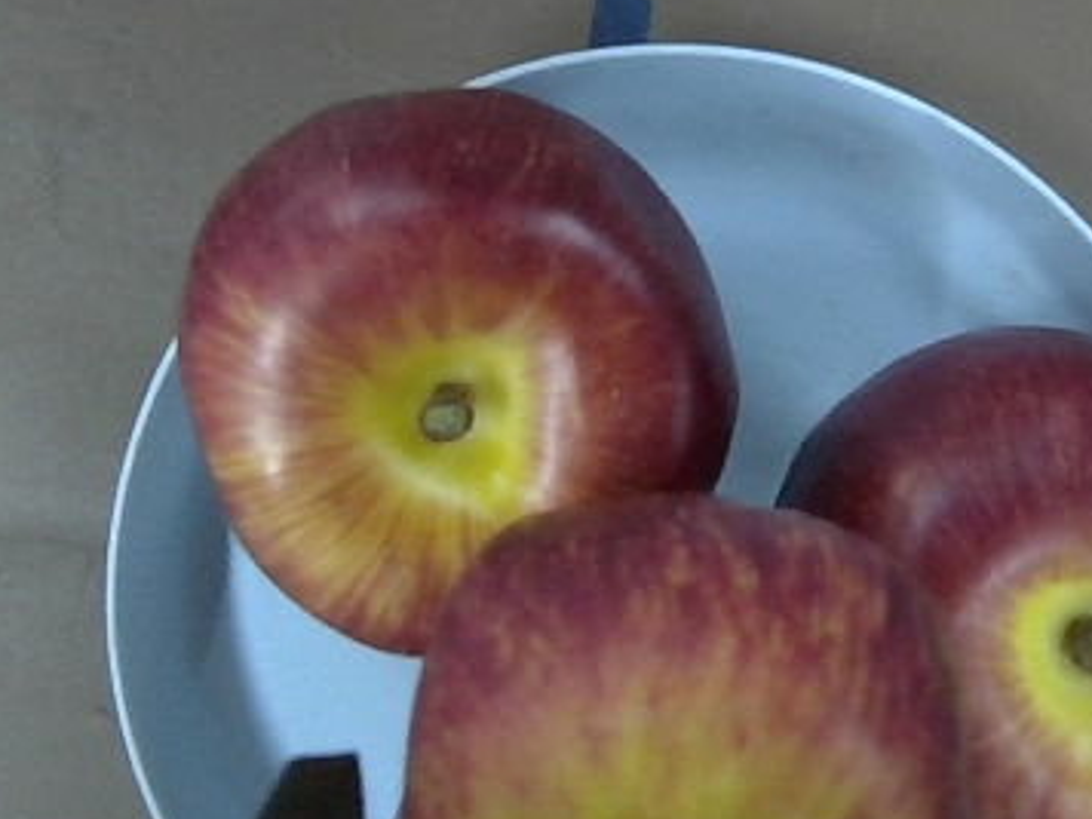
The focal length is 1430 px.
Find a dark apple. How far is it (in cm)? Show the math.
Pixel: (458, 329)
Opposite edges: (211, 470), (673, 208)
Size in pixels = sqrt((673 - 211)^2 + (470 - 208)^2) = 531 px
Actual size: about 6.7 cm
Depth = focal length * actual size / size in pixels = 1430 * 6.7 / 531 = 18.0 cm
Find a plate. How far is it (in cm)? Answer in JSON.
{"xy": [866, 231], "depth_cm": 23.8}
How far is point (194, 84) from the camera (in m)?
0.238
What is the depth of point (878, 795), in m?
0.125
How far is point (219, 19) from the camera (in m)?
0.237
